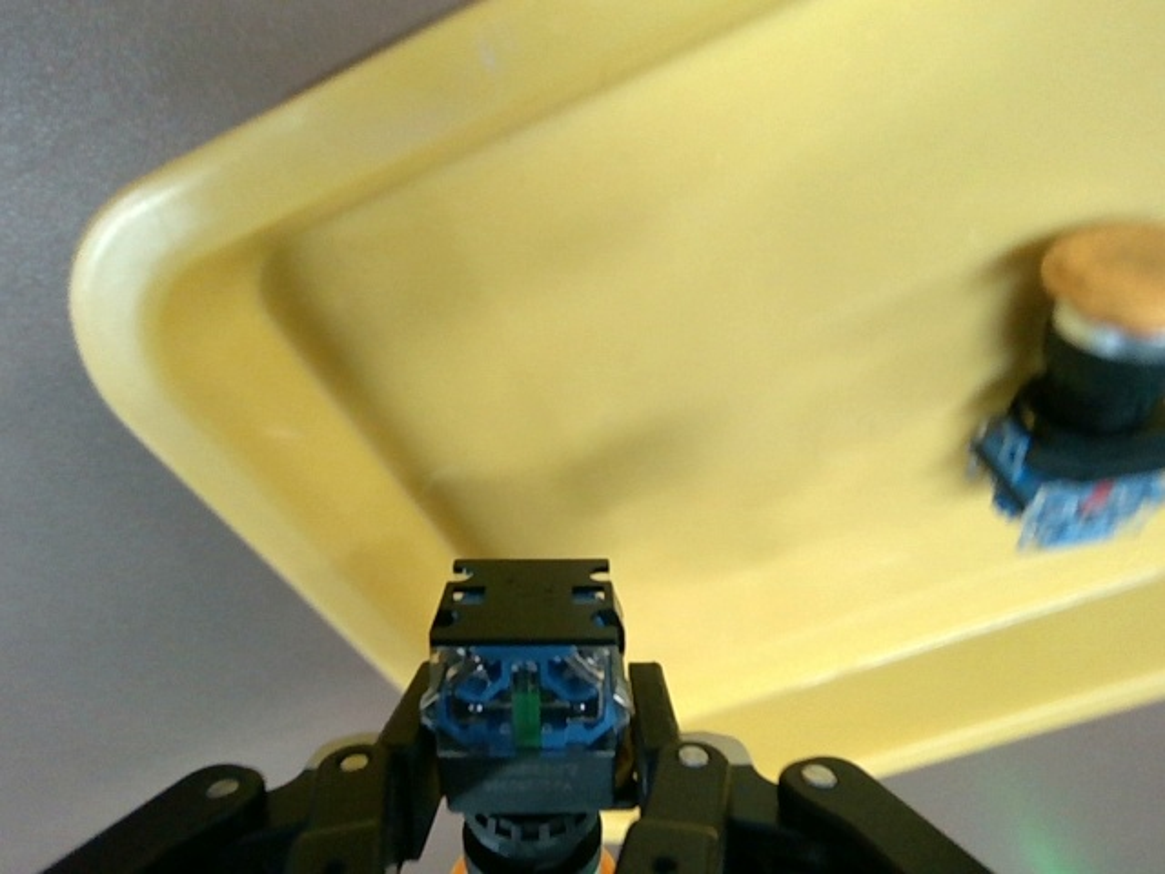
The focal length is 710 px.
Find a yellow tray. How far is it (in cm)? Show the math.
Position in the image: (636, 348)
Edges: (97, 386), (989, 386)
Size in pixels = 989 − 97 = 892 px
Physical size ≈ 20.5 cm
Depth = focal length × physical size ÷ size in pixels = 710 × 20.5 ÷ 892 = 16.3 cm
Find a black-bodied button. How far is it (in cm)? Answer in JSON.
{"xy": [528, 701], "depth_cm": 12.4}
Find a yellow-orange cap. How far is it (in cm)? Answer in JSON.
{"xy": [1107, 275], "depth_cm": 15.1}
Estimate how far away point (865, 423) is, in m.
0.189
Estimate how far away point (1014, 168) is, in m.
0.150
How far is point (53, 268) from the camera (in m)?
0.146
